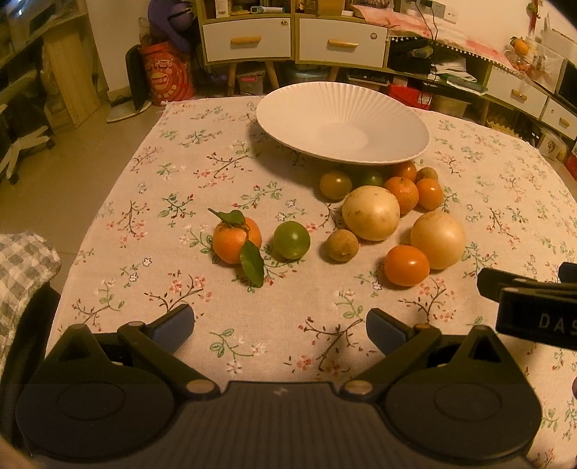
[INFO] the lime_width: 0.03 m
[INFO] the tablecloth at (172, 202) distance from viewpoint: 0.26 m
[INFO] nearest to cam (the lime|the ribbed plate): The lime
[INFO] measured depth of the leafy mandarin: 0.20 m
